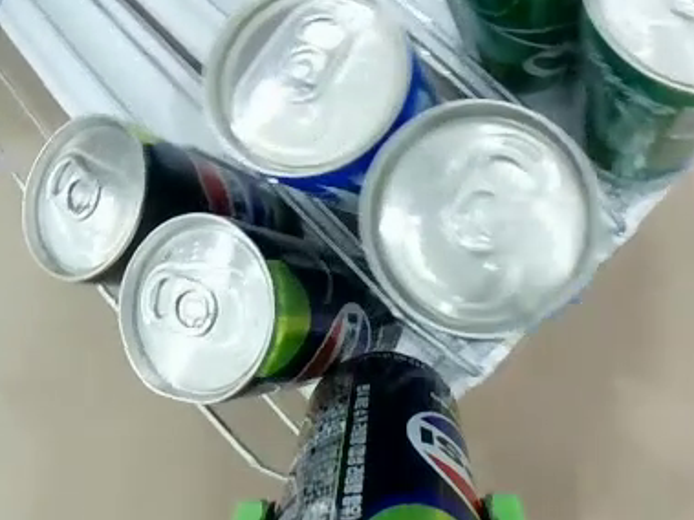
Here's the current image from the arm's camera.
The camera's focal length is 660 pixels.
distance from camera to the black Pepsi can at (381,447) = 13.7 centimeters
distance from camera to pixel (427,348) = 27.5 centimeters
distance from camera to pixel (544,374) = 26.9 centimeters
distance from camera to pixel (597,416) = 26.2 centimeters
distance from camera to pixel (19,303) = 35.4 centimeters
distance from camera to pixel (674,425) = 25.2 centimeters
